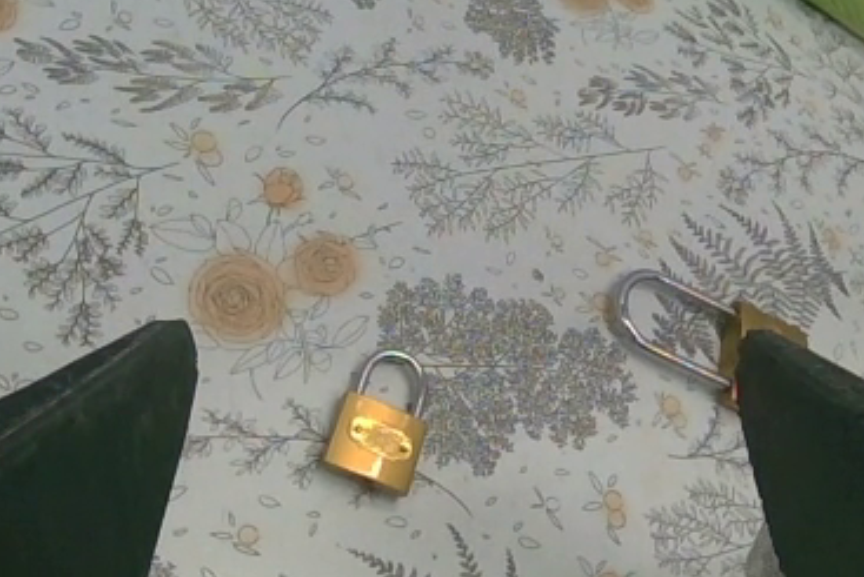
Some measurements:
Question: Measure the width of the smaller brass padlock at (377, 436) from the image. In cm, please.
Answer: 3.6 centimetres

